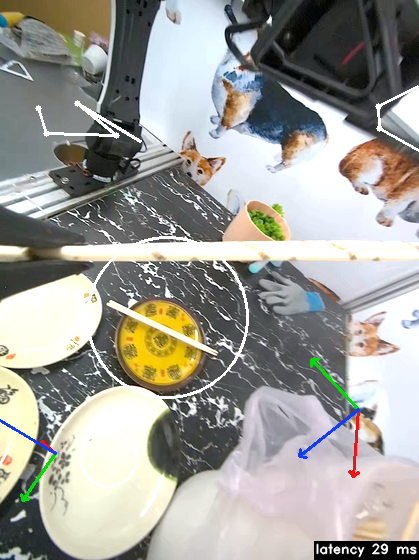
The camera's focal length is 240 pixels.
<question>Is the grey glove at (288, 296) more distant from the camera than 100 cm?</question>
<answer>no</answer>
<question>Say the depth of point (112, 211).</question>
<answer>roughly 49.9 cm</answer>
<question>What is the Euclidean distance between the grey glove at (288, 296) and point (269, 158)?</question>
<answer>roughly 39.2 cm</answer>
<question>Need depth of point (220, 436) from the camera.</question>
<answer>roughly 39.3 cm</answer>
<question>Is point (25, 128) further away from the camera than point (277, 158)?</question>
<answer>no</answer>
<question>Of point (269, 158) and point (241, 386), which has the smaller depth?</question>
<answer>point (241, 386)</answer>
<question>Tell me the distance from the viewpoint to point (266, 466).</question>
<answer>roughly 22.1 cm</answer>
